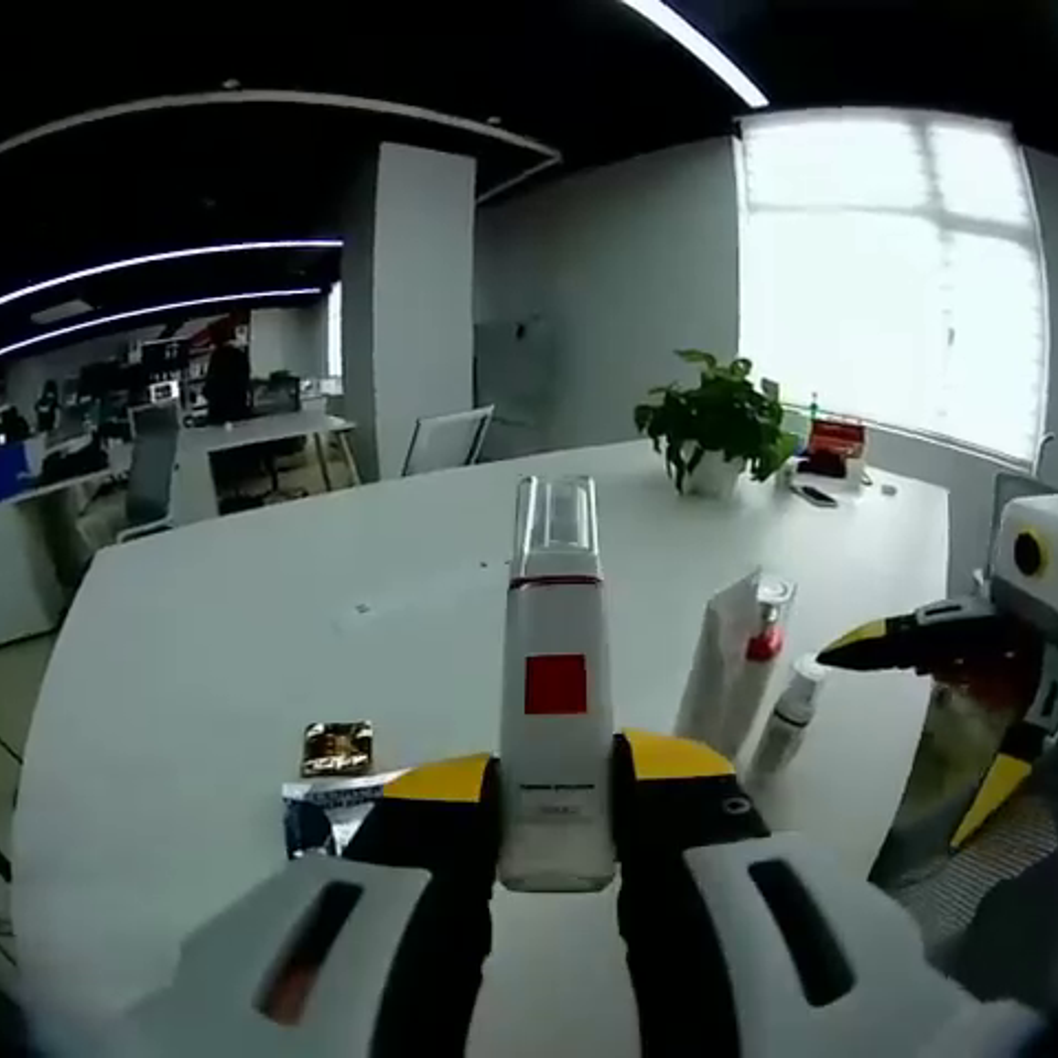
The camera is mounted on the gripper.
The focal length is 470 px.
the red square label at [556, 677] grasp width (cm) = 1.4
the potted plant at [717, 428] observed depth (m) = 0.948
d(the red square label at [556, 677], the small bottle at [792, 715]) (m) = 0.249
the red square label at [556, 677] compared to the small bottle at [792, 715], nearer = red square label
